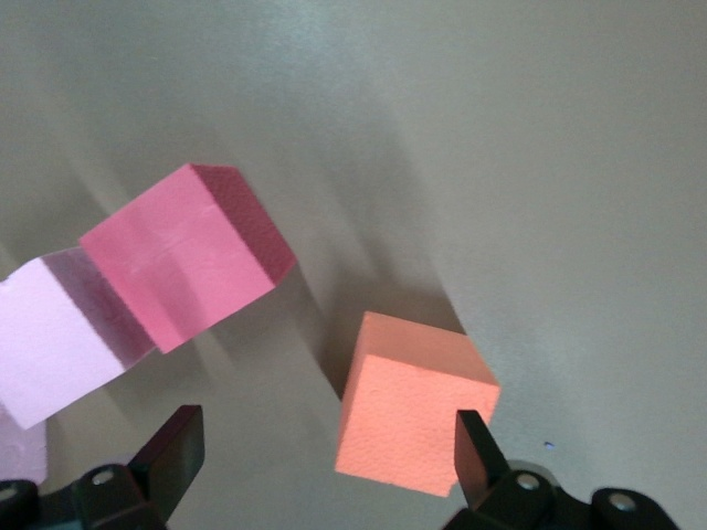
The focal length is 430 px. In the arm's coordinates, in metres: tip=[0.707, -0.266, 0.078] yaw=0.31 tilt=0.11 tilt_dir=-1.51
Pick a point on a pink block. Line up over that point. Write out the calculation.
Pink block: at (194, 248)
Going straight down, the gripper lands at: (342, 349)
Gap right in the picture: about -0.055 m
Gap up in the picture: about 0.068 m
Picture right, in the arm's axes = (cos(yaw), sin(yaw)) = (cos(0.31), sin(0.31)) = (0.952, 0.305)
Picture up, in the arm's axes = (-sin(yaw), cos(yaw)) = (-0.305, 0.952)
Move = gap right * picture right + gap up * picture up = -0.055 * (0.952, 0.305) + 0.068 * (-0.305, 0.952) = (-0.073, 0.048) m
Goal = tip + move = (0.707, -0.266) + (-0.073, 0.048) = (0.634, -0.218) m
Length of the move = sqrt((-0.073)^2 + 0.048^2) = 0.087 m
Lined up to begin with (within 0.02 m)? 0.087 >= 0.02, so no
